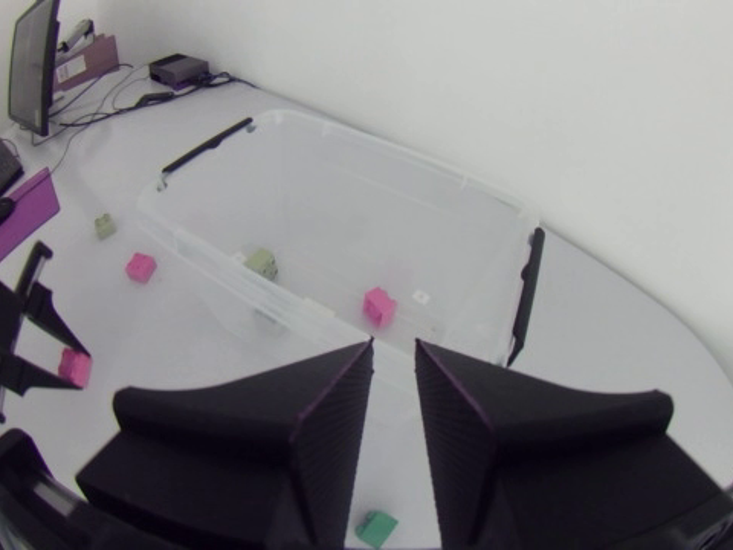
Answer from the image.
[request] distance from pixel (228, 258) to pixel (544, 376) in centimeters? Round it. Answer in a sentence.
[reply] The distance is about 35 cm.
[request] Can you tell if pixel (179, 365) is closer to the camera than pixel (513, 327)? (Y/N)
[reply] N
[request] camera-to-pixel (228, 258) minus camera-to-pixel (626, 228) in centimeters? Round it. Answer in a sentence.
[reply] Depth difference is -24 cm.
